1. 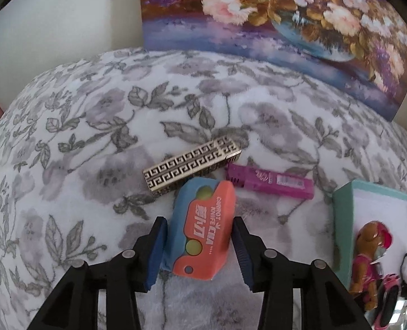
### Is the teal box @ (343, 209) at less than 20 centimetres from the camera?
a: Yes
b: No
a

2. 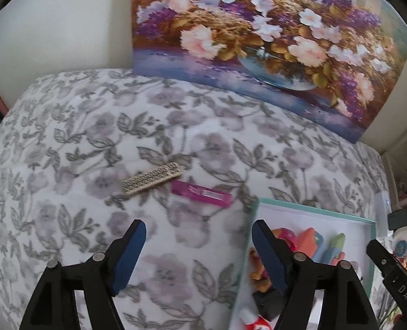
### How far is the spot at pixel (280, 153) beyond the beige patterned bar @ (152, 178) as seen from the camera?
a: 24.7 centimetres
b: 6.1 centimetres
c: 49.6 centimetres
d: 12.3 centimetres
b

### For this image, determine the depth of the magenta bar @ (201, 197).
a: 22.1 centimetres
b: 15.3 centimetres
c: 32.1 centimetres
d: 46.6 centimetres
a

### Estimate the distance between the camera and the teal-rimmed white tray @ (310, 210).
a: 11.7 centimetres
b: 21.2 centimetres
b

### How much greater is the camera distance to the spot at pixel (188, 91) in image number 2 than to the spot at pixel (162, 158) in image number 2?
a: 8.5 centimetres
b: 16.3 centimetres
a

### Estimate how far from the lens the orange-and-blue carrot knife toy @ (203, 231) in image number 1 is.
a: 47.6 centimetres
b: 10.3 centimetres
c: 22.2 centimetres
b

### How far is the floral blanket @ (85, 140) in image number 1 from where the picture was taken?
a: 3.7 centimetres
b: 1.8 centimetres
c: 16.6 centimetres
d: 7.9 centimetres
c

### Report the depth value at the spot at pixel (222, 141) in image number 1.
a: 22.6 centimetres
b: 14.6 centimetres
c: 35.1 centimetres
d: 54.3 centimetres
b

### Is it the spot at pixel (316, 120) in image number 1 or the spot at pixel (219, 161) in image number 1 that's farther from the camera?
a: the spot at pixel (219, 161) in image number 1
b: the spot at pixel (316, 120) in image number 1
b

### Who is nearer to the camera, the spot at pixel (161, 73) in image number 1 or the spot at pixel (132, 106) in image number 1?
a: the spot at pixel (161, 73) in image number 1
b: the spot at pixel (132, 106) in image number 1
b

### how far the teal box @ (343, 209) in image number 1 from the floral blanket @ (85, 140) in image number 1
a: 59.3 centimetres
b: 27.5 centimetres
b

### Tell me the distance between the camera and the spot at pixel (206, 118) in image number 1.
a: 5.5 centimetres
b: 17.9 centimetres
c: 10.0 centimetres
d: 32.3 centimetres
b

